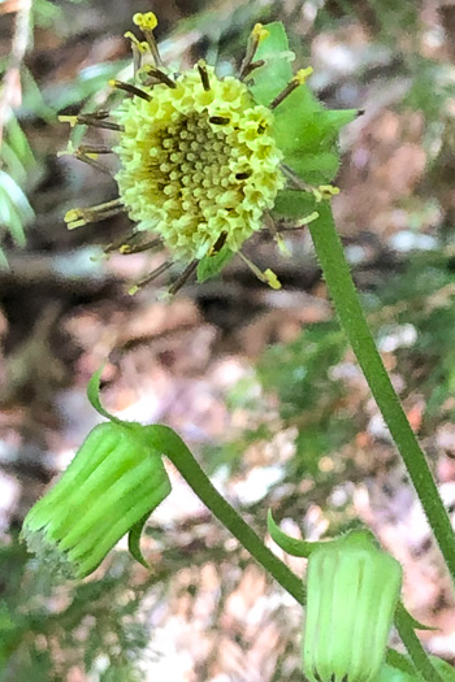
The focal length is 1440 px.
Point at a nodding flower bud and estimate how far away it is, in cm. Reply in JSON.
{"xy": [96, 500], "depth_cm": 10.2}
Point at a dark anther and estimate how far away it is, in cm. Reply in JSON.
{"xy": [130, 90], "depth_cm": 10.2}
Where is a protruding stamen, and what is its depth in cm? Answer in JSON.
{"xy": [91, 121], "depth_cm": 10.3}
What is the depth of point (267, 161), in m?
0.100
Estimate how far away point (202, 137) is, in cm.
10.4
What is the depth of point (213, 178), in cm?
10.3
